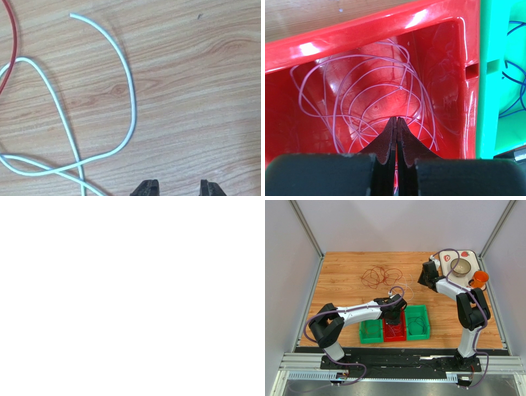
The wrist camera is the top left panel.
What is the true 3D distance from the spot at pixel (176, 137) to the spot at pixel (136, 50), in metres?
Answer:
0.05
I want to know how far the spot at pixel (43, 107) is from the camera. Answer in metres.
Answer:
0.25
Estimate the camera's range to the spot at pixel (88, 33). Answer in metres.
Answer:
0.24
